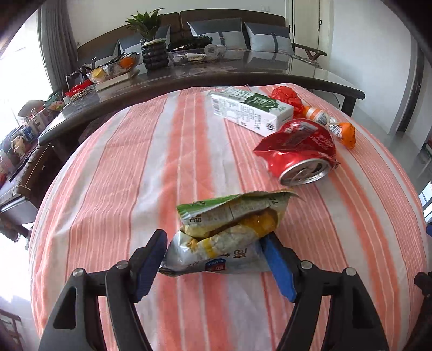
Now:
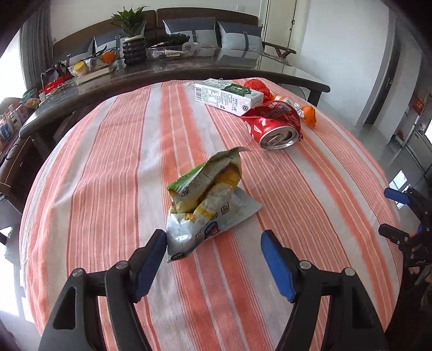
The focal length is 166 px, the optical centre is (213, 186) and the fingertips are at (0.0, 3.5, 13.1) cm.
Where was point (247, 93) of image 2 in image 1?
[273, 107]
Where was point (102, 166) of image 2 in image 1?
[101, 198]
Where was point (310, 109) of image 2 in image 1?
[350, 127]
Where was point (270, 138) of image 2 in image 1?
[293, 173]
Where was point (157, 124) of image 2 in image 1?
[165, 145]
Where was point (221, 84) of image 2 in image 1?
[243, 94]
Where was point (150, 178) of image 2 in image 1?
[146, 221]
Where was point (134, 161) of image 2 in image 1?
[132, 195]
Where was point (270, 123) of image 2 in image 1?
[291, 156]
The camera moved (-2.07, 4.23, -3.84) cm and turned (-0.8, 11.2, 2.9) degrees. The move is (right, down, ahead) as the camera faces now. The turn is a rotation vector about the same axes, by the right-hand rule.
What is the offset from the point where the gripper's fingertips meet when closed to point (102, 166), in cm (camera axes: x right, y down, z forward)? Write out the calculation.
In image 1: (101, 198)
Lens distortion: noticeable, but triangulation still works here
Without the rotation = (101, 198) rotated by (0.8, -11.2, -2.9) degrees = (47, 205)
Disparity in x = 47 − 102 = -55 px
Pixels from centre = 47 − 213 = -166 px
Depth = (focal length × move right − pixels from centre × move ahead) / disparity = (166 × (-2.07) − (-166) × (-3.84)) / (-55) = (-343.62 − 637.44) / (-55) = -981.06 / (-55) = 17.8 cm
Right of the camera ≈ -14.2 cm
Down from the camera ≈ -2.5 cm
From the fingertips = (right, down, depth) − fingertips = (-14.2, -2.5, 17.8) − (0.0, 3.5, 13.1) = (-14.2, -6.0, 4.7) cm
Between the fingers? no
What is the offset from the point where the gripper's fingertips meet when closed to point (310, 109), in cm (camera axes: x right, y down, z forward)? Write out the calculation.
In image 1: (350, 127)
Lens distortion: too large to triangulate
Depth ≈ 23.2 cm
Right of the camera ≈ 17.2 cm
Down from the camera ≈ -13.5 cm
From the fingertips = (right, down, depth) − fingertips = (17.2, -13.5, 23.2) − (0.0, 3.5, 13.1) = (17.2, -17.0, 10.1) cm
Between the fingers? no
